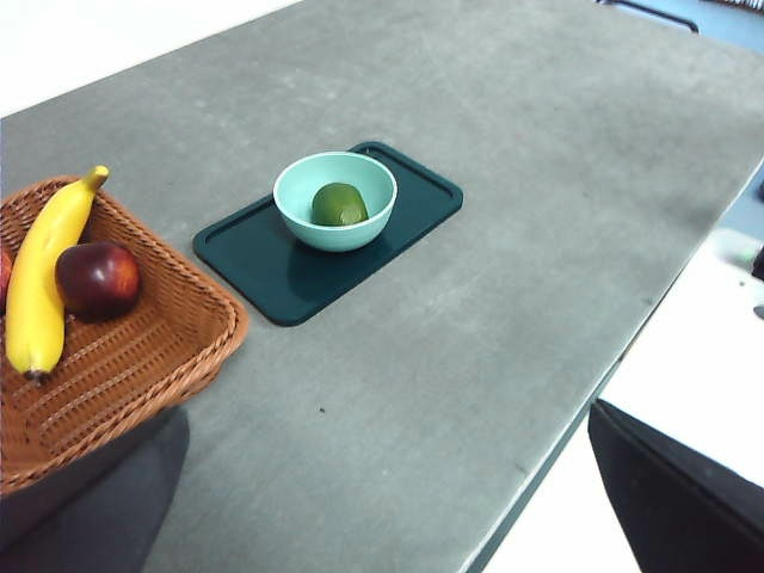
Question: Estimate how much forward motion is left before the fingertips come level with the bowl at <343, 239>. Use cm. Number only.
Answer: 39.5

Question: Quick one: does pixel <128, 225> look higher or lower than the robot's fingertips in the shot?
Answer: higher

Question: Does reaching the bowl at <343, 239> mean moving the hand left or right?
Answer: left

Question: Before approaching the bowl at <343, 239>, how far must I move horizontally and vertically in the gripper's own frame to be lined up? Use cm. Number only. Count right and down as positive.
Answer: [-4.7, 6.7]

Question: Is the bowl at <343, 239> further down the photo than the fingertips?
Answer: no

